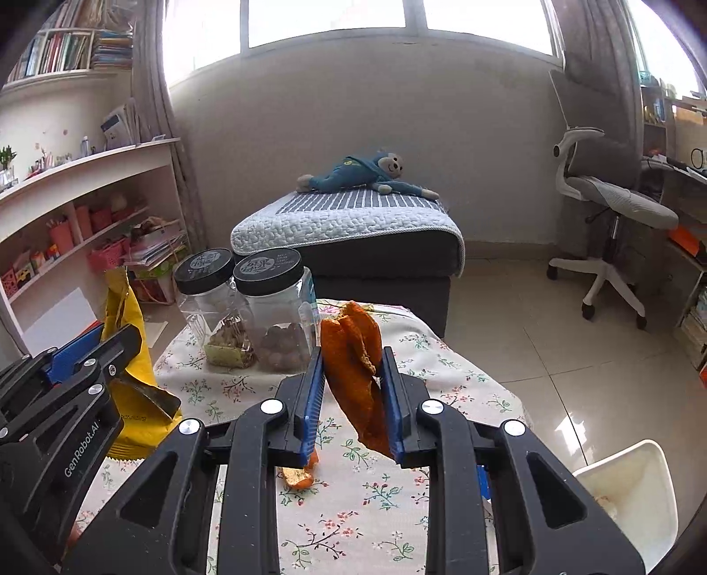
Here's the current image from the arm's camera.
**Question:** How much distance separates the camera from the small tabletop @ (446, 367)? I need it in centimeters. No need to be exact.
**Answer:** 38

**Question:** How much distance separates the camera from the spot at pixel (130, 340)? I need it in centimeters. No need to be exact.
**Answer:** 11

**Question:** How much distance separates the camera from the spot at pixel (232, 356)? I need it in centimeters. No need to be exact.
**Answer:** 37

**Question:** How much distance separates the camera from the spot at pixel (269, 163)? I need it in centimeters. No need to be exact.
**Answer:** 109

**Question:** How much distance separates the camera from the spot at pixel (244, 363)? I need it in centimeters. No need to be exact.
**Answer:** 38

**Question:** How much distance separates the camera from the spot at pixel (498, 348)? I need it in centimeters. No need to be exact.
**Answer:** 72

